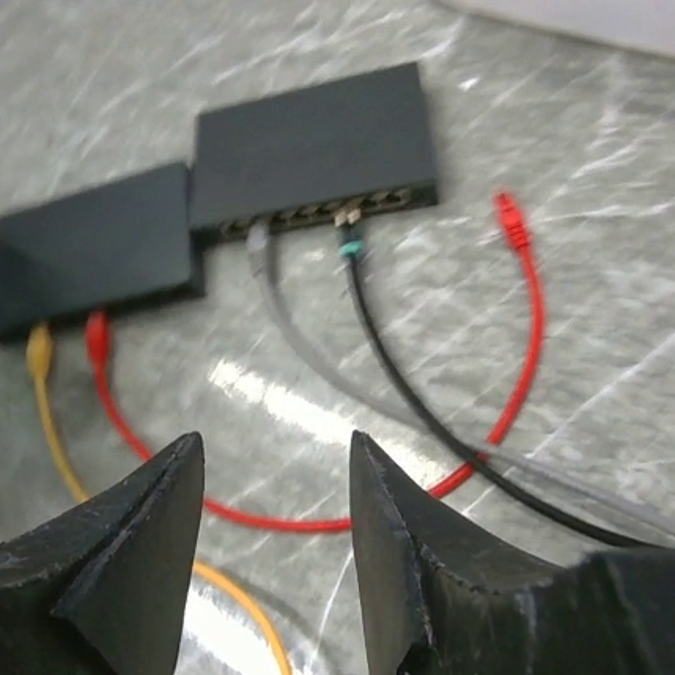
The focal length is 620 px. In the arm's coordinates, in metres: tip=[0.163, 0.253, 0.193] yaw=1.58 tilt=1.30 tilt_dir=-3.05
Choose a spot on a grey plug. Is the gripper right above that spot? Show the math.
Grey plug: at (258, 243)
Spot straight below the gripper: (396, 554)
Gap right in the picture ≈ -0.072 m
Gap up in the picture ≈ 0.190 m
Picture right, in the arm's axes = (cos(yaw), sin(yaw)) = (cos(1.58), sin(1.58)) = (-0.009, 1.000)
Picture up, in the arm's axes = (-sin(yaw), cos(yaw)) = (-1.000, -0.009)
Move = gap right × picture right + gap up × picture up = -0.072 × (-0.009, 1.000) + 0.190 × (-1.000, -0.009) = (-0.189, -0.074) m
New position = tip + move = (0.163, 0.253) + (-0.189, -0.074) = (-0.026, 0.179) m
Distance to move = √((-0.189)² + (-0.074)²) = 0.203 m
Lined up (within 0.02 m)? 0.203 ≥ 0.02, so no
